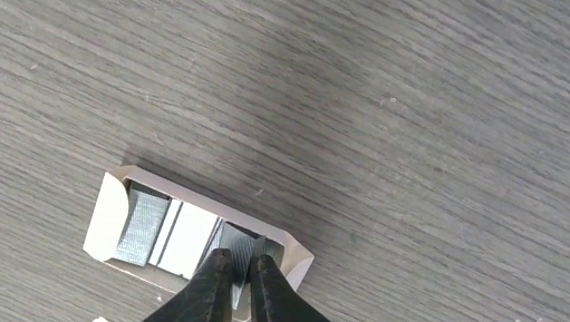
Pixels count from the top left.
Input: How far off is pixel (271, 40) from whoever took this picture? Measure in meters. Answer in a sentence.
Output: Pixel (271, 40) sits 0.142 meters from the camera.
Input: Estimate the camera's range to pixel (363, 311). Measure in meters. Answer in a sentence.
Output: The estimated depth of pixel (363, 311) from the camera is 0.167 meters.
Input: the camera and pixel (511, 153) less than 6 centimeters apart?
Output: No
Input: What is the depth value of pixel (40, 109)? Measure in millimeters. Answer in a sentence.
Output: The camera sees pixel (40, 109) at a depth of 150 millimeters.
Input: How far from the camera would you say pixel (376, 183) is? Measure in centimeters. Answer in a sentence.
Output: The distance between the lens and pixel (376, 183) is 15.3 centimeters.
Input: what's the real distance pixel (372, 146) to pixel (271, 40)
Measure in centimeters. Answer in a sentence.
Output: Pixel (271, 40) lies at a distance from pixel (372, 146) of about 4.3 centimeters.
